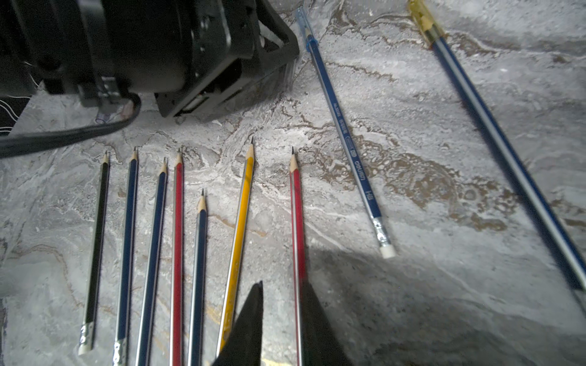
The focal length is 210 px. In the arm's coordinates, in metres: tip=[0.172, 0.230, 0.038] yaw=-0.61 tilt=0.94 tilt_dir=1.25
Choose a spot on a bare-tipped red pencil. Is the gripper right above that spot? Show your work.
Bare-tipped red pencil: at (300, 275)
Where the gripper would land: (302, 292)
Offset right in the image ≈ -0.001 m
Offset up in the image ≈ 0.009 m
Image right, in the arm's axes = (cos(yaw), sin(yaw)) = (cos(-0.61), sin(-0.61)) = (0.820, -0.573)
Image up, in the arm's axes = (-sin(yaw), cos(yaw)) = (0.573, 0.820)
Move = offset right * image right + offset up * image up = -0.001 * (0.820, -0.573) + 0.009 * (0.573, 0.820) = (0.004, 0.008) m
Goal = tip + move = (0.172, 0.230) + (0.004, 0.008) = (0.176, 0.238) m
Length of the move = sqrt(0.004^2 + 0.008^2) = 0.009 m
Lined up (within 0.02 m)? 0.009 < 0.02, so yes
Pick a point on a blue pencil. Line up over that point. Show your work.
Blue pencil: at (143, 349)
Where the gripper would land: (302, 292)
Offset right in the image ≈ -0.117 m
Offset up in the image ≈ -0.037 m
Image right, in the arm's axes = (cos(yaw), sin(yaw)) = (cos(-0.61), sin(-0.61)) = (0.820, -0.573)
Image up, in the arm's axes = (-sin(yaw), cos(yaw)) = (0.573, 0.820)
Move = offset right * image right + offset up * image up = -0.117 * (0.820, -0.573) + (-0.037) * (0.573, 0.820) = (-0.117, 0.037) m
Goal = tip + move = (0.172, 0.230) + (-0.117, 0.037) = (0.055, 0.267) m
Length of the move = sqrt((-0.117)^2 + 0.037^2) = 0.123 m
Lined up already (within 0.02 m)? 0.123 >= 0.02, so no
